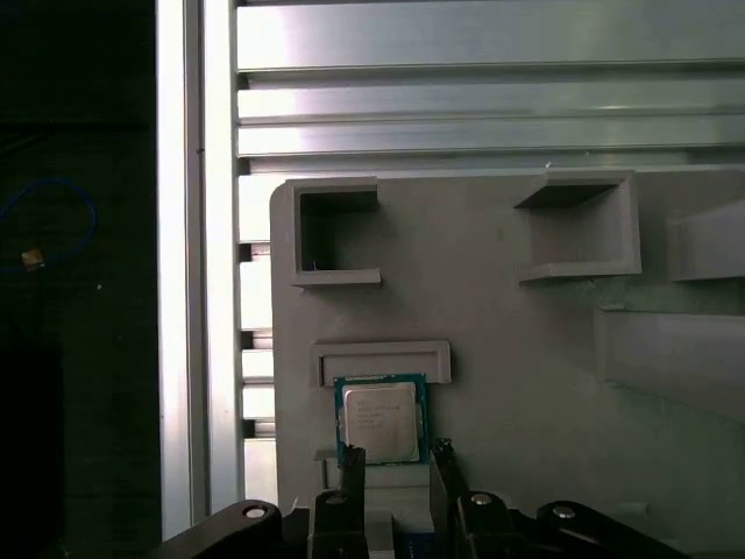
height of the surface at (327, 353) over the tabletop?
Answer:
approximately 19 mm
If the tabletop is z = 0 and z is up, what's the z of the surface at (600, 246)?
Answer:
approximately 29 mm
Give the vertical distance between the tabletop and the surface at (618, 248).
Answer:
approximately 41 mm
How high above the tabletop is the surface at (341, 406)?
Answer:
approximately 20 mm
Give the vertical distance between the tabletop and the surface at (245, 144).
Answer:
approximately 0 mm
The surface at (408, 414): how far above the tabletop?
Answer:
approximately 22 mm
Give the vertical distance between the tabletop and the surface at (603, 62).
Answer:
approximately 0 mm
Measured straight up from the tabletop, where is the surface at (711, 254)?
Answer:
approximately 30 mm
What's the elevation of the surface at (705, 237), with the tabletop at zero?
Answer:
approximately 27 mm
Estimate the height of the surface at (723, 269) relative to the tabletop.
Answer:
approximately 35 mm
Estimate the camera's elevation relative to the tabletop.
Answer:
approximately 210 mm
